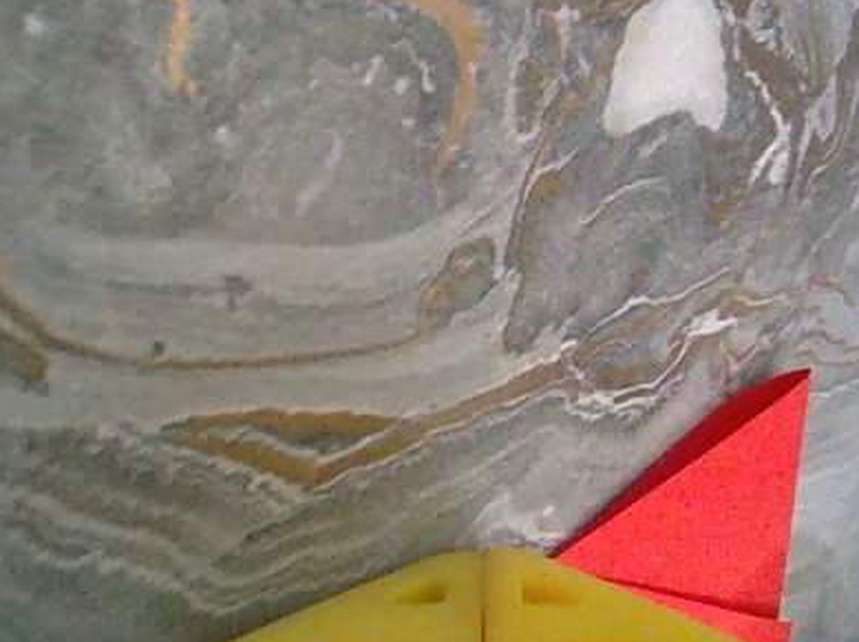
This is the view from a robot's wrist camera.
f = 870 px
Please report the distance between the fingertips and the paper located at [720, 506]. (in millimetres)
Answer: 43 mm
